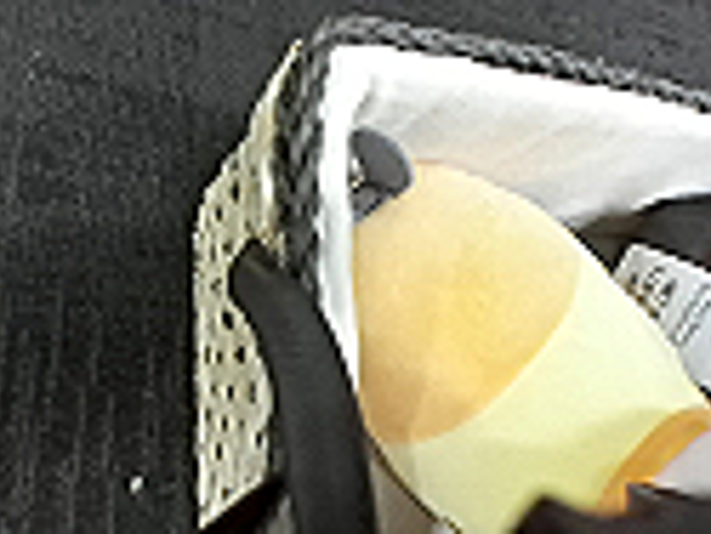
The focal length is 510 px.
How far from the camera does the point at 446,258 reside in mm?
213

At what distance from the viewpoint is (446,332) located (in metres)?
0.206

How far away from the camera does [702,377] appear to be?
0.953 feet

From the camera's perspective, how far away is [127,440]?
10.22 inches

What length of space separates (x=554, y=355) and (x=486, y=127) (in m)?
0.097

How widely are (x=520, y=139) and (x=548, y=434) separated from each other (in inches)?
4.92

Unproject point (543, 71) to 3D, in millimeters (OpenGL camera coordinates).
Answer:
(72, 75, -195)

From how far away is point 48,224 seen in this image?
0.263 m

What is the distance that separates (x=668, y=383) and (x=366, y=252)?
0.135m

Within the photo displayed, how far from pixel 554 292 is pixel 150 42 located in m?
0.265

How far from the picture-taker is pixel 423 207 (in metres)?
0.219

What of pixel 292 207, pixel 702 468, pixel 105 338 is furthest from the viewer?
pixel 105 338

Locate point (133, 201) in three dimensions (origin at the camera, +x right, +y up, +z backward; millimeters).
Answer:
(-121, 36, -284)

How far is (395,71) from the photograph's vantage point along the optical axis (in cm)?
17.2

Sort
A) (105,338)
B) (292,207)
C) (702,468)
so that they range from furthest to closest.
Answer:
(105,338), (702,468), (292,207)

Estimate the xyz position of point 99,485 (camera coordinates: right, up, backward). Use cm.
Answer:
(-12.6, -10.8, -25.1)

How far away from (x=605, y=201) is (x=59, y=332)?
314 mm

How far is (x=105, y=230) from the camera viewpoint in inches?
10.80

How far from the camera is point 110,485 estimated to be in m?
0.253

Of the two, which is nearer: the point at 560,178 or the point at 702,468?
the point at 702,468

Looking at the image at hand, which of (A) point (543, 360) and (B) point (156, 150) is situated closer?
(A) point (543, 360)

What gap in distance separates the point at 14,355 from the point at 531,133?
10.28 inches

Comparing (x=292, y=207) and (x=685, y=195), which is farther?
(x=685, y=195)
